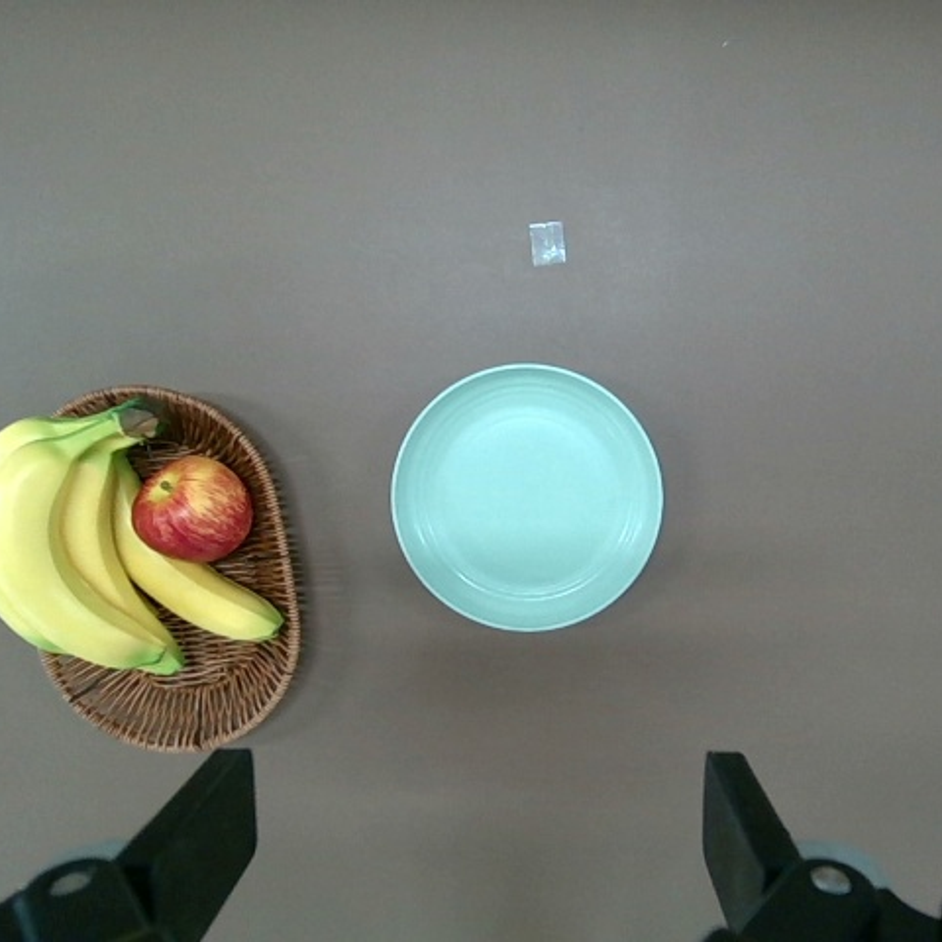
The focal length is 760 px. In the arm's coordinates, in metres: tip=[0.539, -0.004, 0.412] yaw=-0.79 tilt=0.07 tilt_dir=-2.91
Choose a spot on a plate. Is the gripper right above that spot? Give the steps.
Plate: at (526, 471)
Going straight down, the gripper lands at: (537, 479)
Gap right in the image ≈ -0.008 m
Gap up in the image ≈ 0.006 m
Image right, in the arm's axes = (cos(yaw), sin(yaw)) = (cos(-0.79), sin(-0.79)) = (0.704, -0.710)
Image up, in the arm's axes = (-sin(yaw), cos(yaw)) = (0.710, 0.704)
Move = gap right × image right + gap up × image up = -0.008 × (0.704, -0.710) + 0.006 × (0.710, 0.704) = (-0.001, 0.010) m
Goal = tip + move = (0.539, -0.004) + (-0.001, 0.010) = (0.538, 0.006) m
Distance to move = √((-0.001)² + 0.010²) = 0.010 m
Lined up (within 0.02 m)? 0.010 < 0.02, so yes
